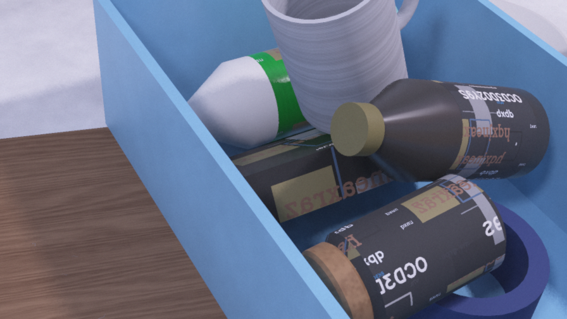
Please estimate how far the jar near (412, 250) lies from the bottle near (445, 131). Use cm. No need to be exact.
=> 7
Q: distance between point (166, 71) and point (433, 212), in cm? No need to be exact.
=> 28
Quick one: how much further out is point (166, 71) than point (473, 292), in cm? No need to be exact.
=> 10
